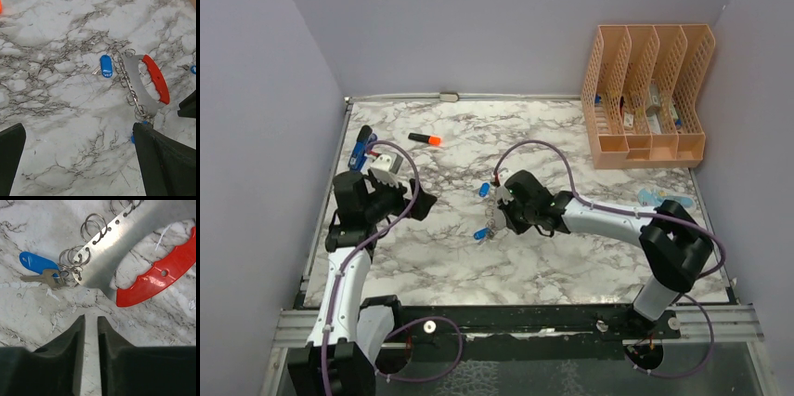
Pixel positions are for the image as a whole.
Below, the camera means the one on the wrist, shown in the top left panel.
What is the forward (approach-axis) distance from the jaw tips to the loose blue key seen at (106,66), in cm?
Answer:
21.3cm
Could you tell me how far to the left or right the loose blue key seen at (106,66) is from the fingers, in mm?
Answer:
Right: 45mm
